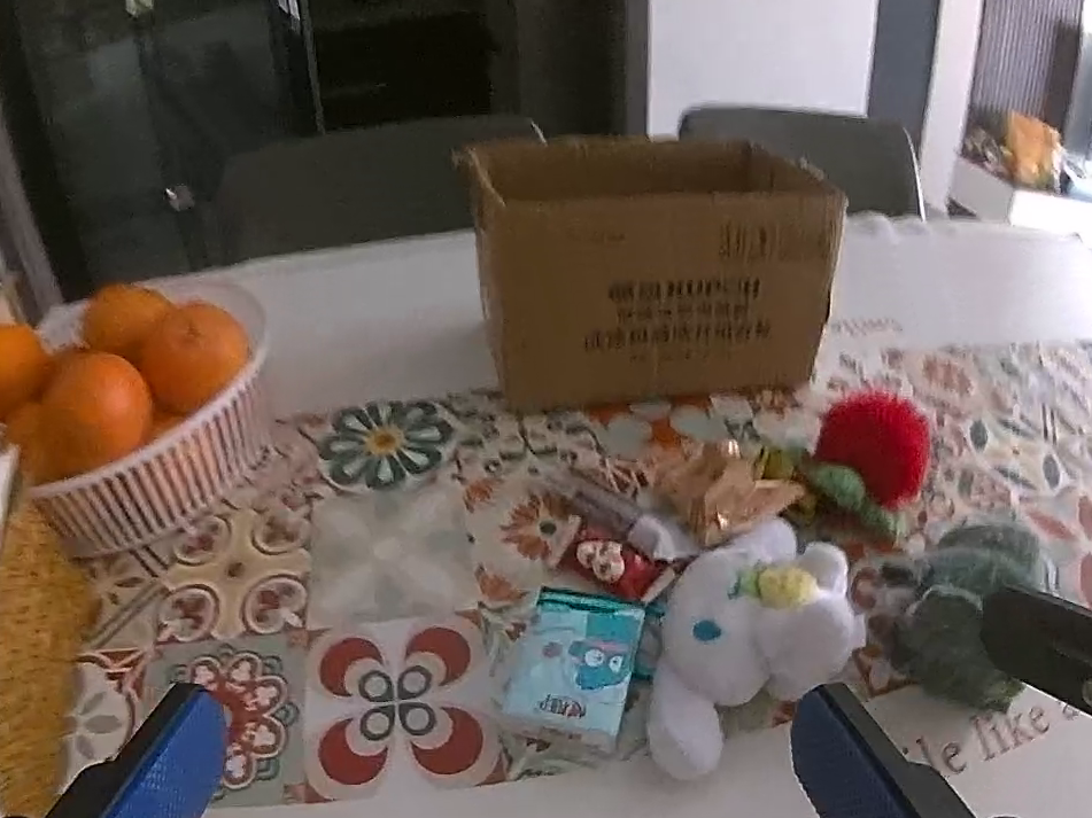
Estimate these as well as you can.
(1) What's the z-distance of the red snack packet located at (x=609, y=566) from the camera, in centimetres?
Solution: Approximately 36.2 centimetres.
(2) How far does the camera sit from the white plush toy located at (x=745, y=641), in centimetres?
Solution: Approximately 28.9 centimetres.
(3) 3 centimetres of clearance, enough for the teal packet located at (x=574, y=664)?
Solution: No.
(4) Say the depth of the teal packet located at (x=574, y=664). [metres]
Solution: Approximately 0.306 metres.
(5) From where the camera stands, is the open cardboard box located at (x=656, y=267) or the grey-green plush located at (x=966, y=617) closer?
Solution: The grey-green plush.
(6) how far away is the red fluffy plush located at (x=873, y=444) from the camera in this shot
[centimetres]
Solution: Approximately 36.3 centimetres.
